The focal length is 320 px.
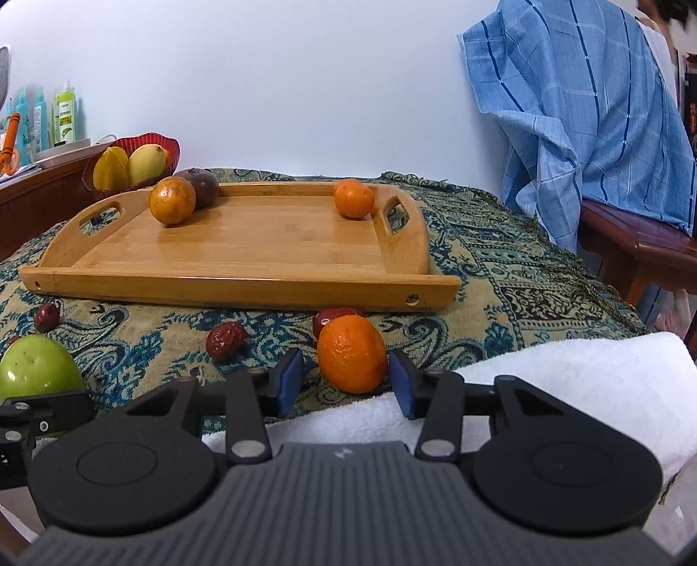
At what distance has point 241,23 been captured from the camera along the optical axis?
22.50 inches

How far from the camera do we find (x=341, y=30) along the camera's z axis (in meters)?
0.591

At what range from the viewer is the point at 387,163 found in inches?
29.15

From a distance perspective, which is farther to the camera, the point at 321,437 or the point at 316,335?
the point at 316,335

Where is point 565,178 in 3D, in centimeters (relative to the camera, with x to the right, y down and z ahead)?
(39.0, -17.7, 46.4)

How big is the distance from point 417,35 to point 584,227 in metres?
0.561

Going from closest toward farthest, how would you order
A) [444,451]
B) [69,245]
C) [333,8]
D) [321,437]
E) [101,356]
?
[444,451], [321,437], [101,356], [69,245], [333,8]

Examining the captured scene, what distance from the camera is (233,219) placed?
1.098 ft

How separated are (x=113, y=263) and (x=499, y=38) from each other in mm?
853

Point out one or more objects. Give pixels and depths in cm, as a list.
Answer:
- small mandarin (352, 354): 14.2 cm

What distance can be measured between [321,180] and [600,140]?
2.198 ft

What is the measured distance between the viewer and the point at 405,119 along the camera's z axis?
2.268ft

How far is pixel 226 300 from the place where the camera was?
20.6 cm

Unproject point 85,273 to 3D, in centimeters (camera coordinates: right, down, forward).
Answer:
(-20.2, -0.4, 19.1)

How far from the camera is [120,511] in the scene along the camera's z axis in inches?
1.26

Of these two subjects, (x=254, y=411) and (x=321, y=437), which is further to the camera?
(x=321, y=437)

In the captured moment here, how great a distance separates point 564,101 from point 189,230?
0.716 m

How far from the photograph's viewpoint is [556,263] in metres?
0.315
